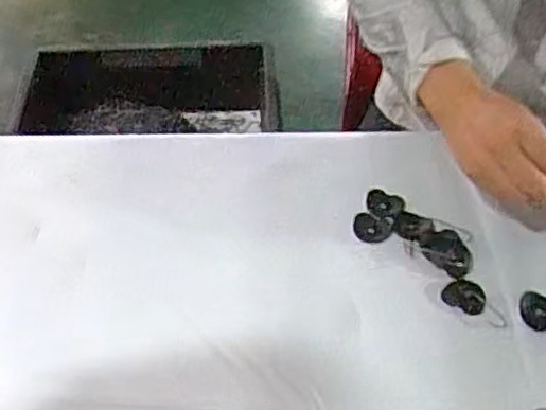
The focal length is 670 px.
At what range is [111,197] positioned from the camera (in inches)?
26.46

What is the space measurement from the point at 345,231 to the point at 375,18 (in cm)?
23.5

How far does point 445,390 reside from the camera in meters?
0.544

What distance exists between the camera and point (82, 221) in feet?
2.117

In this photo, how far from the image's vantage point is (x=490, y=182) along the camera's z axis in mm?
625

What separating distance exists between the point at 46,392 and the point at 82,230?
0.170 m

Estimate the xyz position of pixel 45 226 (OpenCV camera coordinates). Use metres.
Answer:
(-0.221, 0.020, 0.638)

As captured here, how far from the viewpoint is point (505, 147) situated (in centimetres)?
59.2

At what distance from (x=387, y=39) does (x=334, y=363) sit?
0.348 meters

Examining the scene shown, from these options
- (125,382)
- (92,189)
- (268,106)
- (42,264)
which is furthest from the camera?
(268,106)

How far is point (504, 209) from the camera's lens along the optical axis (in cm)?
63.7

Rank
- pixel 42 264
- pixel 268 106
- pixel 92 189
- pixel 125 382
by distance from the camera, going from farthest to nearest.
pixel 268 106 → pixel 92 189 → pixel 42 264 → pixel 125 382

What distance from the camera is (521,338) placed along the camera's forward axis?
0.584m

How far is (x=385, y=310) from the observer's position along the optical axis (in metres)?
0.597

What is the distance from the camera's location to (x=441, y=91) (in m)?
0.696

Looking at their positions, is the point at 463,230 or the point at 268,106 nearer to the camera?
the point at 463,230

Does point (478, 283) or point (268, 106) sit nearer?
point (478, 283)

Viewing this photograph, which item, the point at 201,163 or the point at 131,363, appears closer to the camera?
the point at 131,363

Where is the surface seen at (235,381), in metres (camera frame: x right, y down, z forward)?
(-0.030, 0.145, 0.546)

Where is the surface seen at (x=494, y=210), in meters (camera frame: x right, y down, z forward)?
(0.202, 0.006, 0.639)

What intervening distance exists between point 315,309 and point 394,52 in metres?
0.287

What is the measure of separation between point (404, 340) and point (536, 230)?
0.557 ft

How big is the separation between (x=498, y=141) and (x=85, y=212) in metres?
0.385
